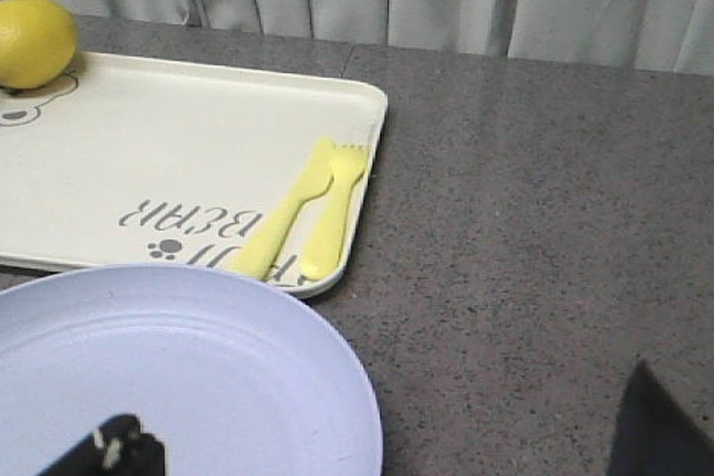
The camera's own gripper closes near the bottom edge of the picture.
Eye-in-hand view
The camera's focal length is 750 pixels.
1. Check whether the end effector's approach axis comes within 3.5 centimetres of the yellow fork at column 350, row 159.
no
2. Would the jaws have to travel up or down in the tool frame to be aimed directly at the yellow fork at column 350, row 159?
down
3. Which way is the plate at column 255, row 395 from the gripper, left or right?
left
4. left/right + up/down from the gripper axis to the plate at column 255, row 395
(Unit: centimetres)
5.7 centimetres left, 11.5 centimetres down
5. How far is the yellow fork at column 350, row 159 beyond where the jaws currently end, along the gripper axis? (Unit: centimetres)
40.5 centimetres
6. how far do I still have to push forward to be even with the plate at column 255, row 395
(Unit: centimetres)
21.0 centimetres
